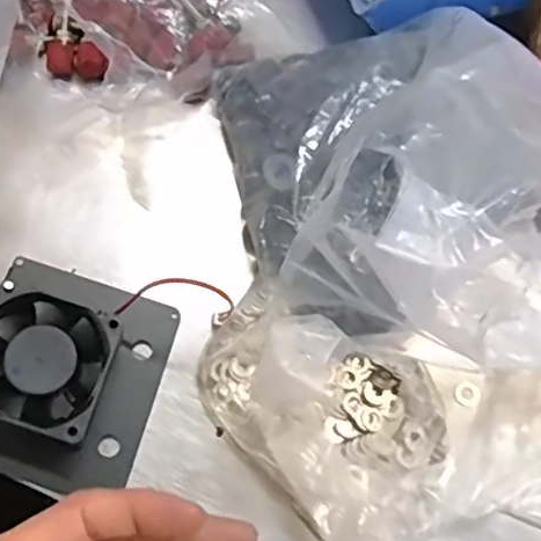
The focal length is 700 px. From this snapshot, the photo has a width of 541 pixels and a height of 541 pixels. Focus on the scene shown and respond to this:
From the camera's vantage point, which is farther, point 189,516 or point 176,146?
point 176,146

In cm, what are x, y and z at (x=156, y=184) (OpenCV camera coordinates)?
(-6.5, -4.8, 38.8)

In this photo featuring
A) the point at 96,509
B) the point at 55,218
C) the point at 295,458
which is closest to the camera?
the point at 96,509

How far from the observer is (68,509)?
0.252 meters

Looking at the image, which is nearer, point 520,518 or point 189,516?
point 189,516

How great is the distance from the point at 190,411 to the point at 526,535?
164 millimetres

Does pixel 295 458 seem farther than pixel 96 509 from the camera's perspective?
Yes

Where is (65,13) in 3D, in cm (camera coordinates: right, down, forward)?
(-11.8, -14.7, 38.7)

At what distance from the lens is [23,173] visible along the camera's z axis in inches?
14.78

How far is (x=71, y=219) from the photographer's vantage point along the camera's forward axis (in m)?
0.376

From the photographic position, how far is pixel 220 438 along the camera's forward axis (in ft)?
1.105

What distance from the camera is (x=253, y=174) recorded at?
36.2 centimetres

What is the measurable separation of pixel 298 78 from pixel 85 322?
16.7cm

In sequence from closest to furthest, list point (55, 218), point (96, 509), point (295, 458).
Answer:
point (96, 509)
point (295, 458)
point (55, 218)

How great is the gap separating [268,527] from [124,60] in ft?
0.839

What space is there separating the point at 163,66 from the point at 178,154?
52mm

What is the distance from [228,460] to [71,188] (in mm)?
169

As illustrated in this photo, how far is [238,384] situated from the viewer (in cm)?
33.7

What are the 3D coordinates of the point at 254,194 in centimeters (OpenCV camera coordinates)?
(-0.9, -3.9, 35.7)

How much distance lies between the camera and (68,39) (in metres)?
0.392

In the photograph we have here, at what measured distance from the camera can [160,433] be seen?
0.333 meters

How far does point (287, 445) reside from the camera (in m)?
0.326

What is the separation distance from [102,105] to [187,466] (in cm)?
19.9
